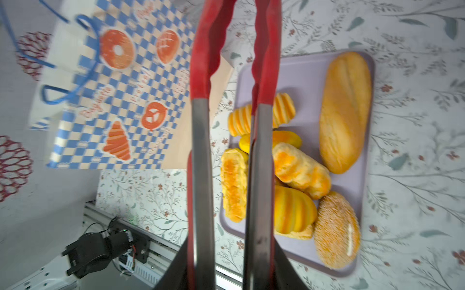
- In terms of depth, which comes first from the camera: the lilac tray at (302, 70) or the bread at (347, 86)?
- The bread.
